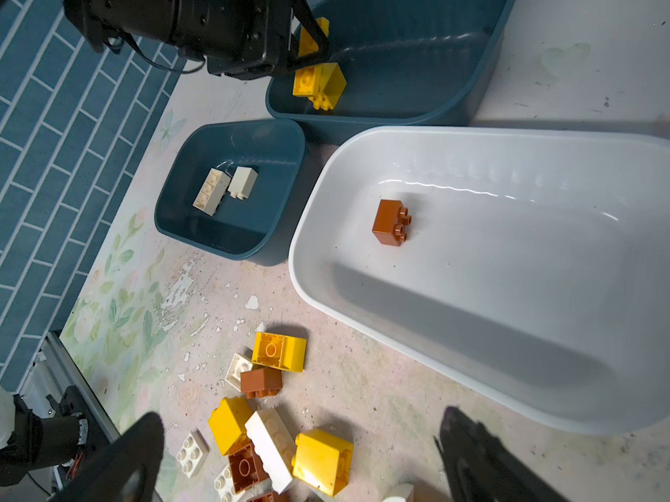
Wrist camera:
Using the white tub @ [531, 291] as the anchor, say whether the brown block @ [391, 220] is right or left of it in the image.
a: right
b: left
b
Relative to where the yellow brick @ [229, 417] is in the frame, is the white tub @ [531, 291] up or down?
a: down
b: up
b
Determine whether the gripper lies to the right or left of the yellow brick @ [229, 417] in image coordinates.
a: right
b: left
a
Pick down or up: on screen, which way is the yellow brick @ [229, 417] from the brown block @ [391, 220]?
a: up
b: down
b
